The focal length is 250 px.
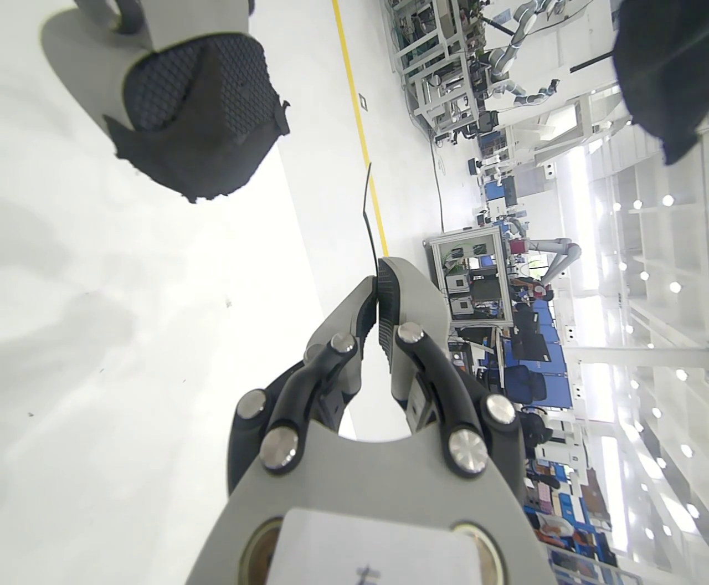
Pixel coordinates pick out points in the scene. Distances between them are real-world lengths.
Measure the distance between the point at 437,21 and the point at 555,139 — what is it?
4.347 m

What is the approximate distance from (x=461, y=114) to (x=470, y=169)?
8.093 ft

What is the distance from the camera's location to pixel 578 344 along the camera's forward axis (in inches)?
221.90

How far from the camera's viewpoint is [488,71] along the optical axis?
3.221 meters

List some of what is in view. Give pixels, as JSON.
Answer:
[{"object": "zip tie", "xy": [368, 221]}]

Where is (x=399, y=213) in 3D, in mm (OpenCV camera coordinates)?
(252, -655, 2699)

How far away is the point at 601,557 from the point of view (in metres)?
3.839

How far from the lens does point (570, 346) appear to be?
5.500 m

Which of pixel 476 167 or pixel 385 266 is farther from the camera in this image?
pixel 476 167

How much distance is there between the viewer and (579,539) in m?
3.867

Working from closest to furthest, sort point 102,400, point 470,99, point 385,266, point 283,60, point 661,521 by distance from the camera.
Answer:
point 385,266, point 102,400, point 283,60, point 470,99, point 661,521

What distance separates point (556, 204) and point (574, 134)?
147.0 cm

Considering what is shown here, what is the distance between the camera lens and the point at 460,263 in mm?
3304

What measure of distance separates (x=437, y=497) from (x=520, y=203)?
720.2 cm

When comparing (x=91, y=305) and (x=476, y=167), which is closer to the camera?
(x=91, y=305)

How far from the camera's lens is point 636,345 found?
5.387 metres

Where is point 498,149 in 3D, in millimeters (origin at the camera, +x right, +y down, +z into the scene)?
(3072, -3123, 6176)

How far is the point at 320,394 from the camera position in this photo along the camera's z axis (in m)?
0.075
